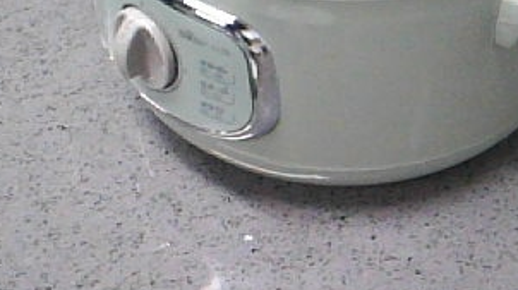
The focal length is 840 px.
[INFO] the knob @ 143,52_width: 4.0 cm
